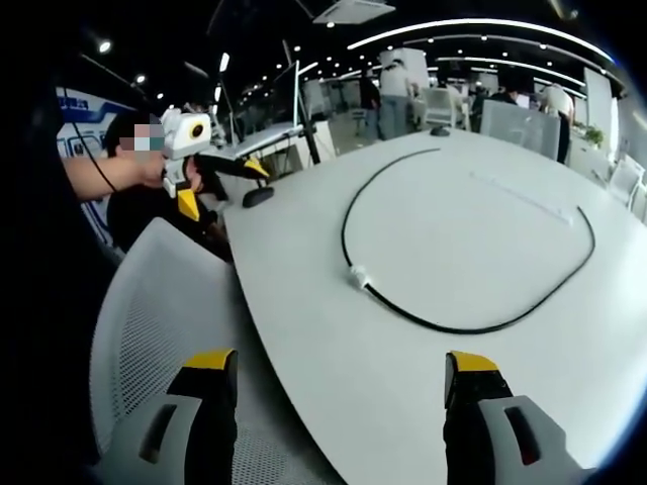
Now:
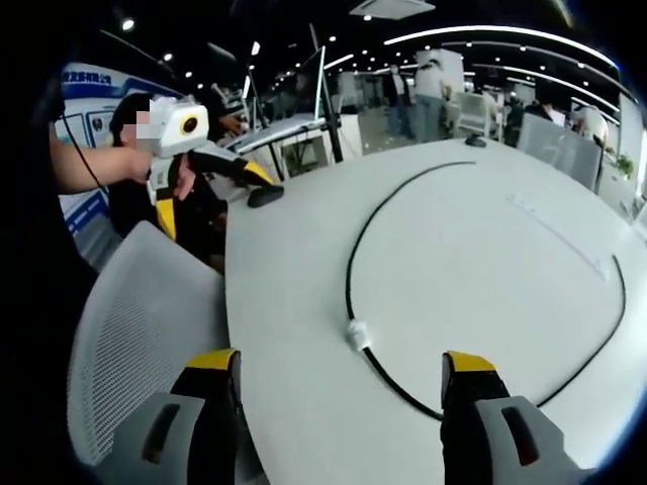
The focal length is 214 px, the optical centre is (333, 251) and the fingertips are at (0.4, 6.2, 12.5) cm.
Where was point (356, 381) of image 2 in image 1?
[364, 311]
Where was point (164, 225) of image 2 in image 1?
[187, 211]
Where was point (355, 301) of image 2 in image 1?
[351, 256]
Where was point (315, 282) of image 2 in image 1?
[316, 250]
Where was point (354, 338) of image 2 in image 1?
[356, 280]
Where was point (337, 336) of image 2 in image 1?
[341, 283]
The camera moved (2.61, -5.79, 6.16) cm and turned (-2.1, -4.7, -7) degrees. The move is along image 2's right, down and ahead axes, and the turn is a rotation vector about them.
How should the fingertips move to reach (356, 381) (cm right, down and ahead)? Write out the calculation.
In image 1: (364, 311)
Lens distortion: too large to triangulate
Depth by eye ≈ 17.6 cm
Right of the camera ≈ 2.2 cm
Down from the camera ≈ 12.4 cm
Offset = (right, down, depth) - fingertips = (2.2, 12.4, 17.6) - (0.4, 6.2, 12.5) = (1.8, 6.2, 5.1) cm
Would closing now pinch that exact spot? no
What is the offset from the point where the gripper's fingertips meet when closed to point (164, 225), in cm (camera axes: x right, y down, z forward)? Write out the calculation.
In image 1: (187, 211)
Lens distortion: too large to triangulate
Depth by eye ≈ 20.3 cm
Right of the camera ≈ -20.9 cm
Down from the camera ≈ -3.2 cm
Offset = (right, down, depth) - fingertips = (-20.9, -3.2, 20.3) - (0.4, 6.2, 12.5) = (-21.3, -9.4, 7.8) cm
Would closing now pinch that exact spot? no
